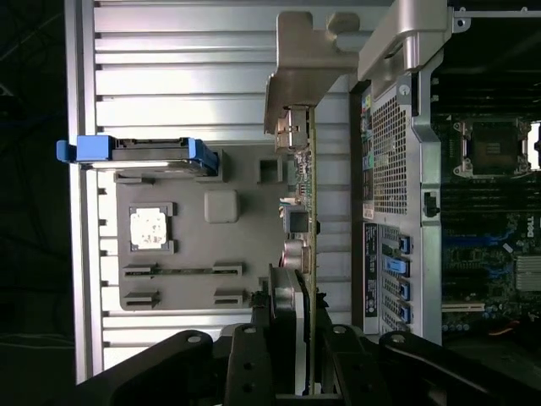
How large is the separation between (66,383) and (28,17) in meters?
1.398

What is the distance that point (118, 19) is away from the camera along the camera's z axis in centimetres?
41.8

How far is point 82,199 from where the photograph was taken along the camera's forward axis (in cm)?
42.0

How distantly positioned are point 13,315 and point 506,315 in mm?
1544

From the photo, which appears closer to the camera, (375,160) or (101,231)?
(375,160)

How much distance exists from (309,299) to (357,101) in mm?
340

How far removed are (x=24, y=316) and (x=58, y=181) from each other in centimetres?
53.1

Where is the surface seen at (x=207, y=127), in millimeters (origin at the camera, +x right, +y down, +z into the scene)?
(-79, -102, 426)

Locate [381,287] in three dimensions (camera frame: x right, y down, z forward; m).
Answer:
(0.139, 0.099, 0.411)

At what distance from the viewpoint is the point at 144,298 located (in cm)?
39.8

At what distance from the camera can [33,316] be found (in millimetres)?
1247

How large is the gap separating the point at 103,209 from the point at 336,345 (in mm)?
402

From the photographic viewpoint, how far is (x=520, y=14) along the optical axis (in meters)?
0.262

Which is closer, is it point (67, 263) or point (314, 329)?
point (314, 329)

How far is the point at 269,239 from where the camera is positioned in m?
0.425

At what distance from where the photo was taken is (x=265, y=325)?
12.0 cm

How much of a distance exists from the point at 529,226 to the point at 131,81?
53.7 centimetres

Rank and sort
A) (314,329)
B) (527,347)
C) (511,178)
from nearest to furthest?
(314,329) → (527,347) → (511,178)

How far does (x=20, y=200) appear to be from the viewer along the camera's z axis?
1.232m

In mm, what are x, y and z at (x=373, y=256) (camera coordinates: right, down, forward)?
(129, 62, 414)

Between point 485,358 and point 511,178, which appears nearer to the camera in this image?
point 485,358

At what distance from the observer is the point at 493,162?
0.411 metres

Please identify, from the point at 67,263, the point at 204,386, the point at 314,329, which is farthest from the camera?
the point at 67,263
